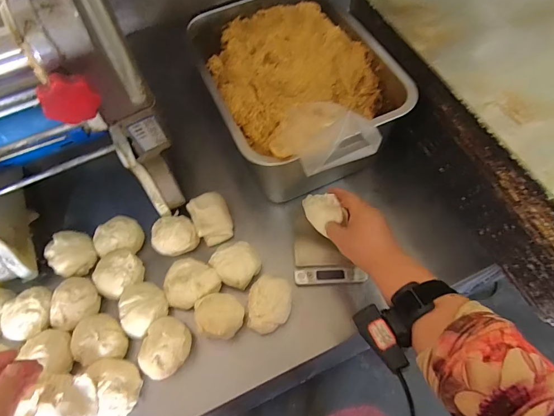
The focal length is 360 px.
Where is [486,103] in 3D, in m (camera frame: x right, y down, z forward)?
(0.283, -0.141, 0.482)

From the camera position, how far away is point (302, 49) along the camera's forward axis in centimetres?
55.7

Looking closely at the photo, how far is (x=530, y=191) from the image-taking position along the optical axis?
404 millimetres

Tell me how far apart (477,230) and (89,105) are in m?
0.510

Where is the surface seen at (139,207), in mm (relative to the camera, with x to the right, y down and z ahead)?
(-238, -1, 615)

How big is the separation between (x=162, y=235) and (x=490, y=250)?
476 millimetres

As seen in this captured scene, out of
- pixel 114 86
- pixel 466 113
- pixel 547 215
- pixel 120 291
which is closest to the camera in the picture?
pixel 114 86

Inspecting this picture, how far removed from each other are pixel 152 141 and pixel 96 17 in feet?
0.449

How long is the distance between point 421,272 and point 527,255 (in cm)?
17.3

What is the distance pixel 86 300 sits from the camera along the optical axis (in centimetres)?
49.5

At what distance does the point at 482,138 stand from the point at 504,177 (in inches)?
2.12

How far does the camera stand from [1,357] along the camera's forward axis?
0.377 meters

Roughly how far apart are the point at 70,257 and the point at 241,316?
27.9 cm

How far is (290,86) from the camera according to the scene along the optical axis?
549mm

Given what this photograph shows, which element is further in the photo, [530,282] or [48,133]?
[530,282]

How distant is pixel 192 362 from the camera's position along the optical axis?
50.8 cm

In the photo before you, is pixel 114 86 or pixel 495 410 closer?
pixel 495 410

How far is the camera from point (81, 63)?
30.8 centimetres

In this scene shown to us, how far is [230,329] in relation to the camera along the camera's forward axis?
465mm

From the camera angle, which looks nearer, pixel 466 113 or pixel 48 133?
pixel 48 133

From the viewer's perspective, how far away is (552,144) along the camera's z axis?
17.76 inches

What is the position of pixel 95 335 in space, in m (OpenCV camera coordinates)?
(-0.238, 0.167, 0.465)

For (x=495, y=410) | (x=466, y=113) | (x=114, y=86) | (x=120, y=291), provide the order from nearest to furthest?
(x=495, y=410) < (x=114, y=86) < (x=466, y=113) < (x=120, y=291)
